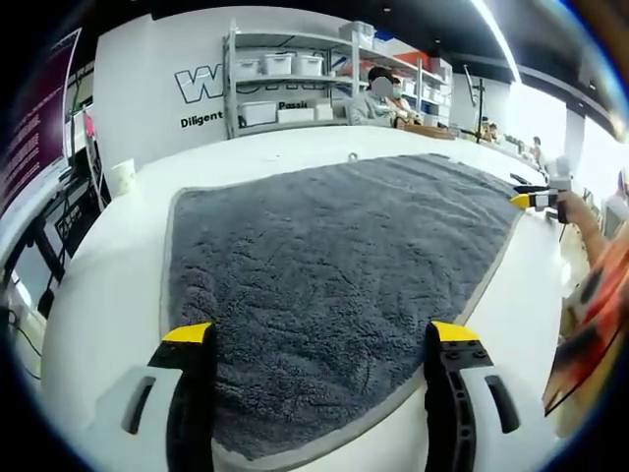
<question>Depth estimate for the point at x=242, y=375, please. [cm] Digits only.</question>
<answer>9.1</answer>
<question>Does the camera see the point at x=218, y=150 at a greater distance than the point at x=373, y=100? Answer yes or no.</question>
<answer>No</answer>
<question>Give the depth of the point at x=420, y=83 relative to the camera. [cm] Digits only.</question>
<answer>257.9</answer>
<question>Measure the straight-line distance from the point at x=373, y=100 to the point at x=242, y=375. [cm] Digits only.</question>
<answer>185.8</answer>
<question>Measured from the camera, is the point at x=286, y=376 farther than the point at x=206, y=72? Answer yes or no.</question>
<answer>No</answer>
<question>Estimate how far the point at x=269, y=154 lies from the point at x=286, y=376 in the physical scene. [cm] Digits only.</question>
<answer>51.2</answer>
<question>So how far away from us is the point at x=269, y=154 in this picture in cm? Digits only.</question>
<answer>50.3</answer>
